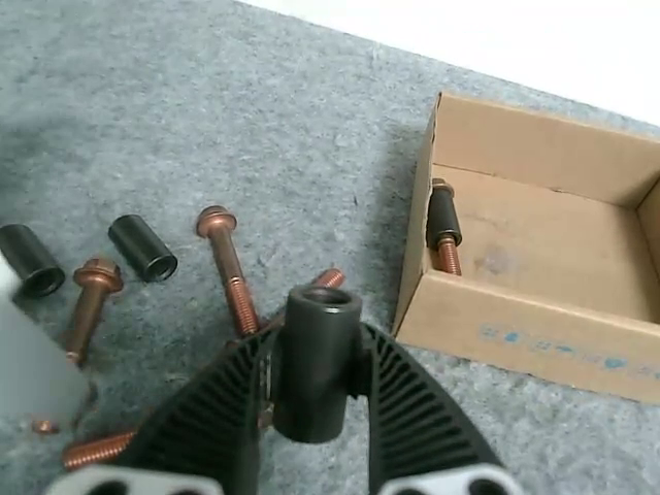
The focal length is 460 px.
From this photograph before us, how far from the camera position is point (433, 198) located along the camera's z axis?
26.6 cm

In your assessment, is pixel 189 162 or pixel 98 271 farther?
pixel 189 162

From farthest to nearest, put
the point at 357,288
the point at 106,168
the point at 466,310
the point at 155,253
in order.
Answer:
1. the point at 106,168
2. the point at 357,288
3. the point at 155,253
4. the point at 466,310

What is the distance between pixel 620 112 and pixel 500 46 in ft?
0.389

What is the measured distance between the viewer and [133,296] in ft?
0.700

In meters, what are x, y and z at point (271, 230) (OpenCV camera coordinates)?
(-0.039, -0.010, 0.253)

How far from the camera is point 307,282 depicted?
0.233 meters

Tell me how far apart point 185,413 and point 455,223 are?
195mm

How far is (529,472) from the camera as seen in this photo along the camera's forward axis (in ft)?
0.614

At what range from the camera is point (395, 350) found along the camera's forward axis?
4.49 inches

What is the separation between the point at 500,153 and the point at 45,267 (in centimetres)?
25.9

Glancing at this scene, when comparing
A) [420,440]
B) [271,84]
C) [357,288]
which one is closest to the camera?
[420,440]

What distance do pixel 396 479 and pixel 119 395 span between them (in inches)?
5.79

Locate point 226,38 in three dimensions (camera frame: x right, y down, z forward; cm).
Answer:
(-9.6, -17.3, 38.6)

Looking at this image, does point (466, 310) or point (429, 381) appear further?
point (466, 310)

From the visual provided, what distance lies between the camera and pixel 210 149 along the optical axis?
29.0cm

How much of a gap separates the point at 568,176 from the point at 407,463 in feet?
0.899

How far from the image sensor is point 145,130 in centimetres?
29.2

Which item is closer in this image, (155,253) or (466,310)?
(466,310)

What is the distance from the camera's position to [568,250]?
0.276 m

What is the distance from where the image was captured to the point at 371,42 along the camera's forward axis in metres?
0.421

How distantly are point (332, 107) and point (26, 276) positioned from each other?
0.224 metres

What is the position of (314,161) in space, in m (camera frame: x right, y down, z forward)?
(-0.018, -0.056, 0.298)
